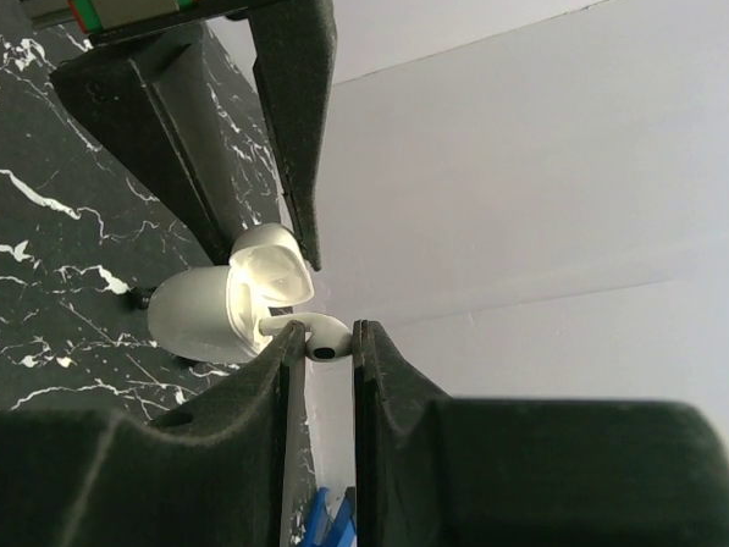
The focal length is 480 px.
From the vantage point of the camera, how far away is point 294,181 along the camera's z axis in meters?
0.14

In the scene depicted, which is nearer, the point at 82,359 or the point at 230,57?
the point at 82,359

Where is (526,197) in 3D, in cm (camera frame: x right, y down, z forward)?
(22.1, -10.4, 65.7)

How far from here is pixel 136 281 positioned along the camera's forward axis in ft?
1.09

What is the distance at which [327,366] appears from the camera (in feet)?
2.18

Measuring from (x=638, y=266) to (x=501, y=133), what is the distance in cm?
25.6

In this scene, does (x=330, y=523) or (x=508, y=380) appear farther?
(x=508, y=380)

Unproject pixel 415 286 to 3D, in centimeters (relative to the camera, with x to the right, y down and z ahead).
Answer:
(7.0, 1.8, 66.2)

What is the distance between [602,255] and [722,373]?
186 millimetres

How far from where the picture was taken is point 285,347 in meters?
0.11

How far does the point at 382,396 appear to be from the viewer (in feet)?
0.27

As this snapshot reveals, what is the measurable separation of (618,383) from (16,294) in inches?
23.55

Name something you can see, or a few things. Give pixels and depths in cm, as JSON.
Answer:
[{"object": "earbud", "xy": [321, 337], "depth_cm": 14.7}]

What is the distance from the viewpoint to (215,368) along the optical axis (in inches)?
16.31

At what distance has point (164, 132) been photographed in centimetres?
12.8

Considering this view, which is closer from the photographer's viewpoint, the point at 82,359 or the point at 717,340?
the point at 82,359

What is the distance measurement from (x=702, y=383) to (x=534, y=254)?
24.1cm

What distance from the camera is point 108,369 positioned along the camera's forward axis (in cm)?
28.7
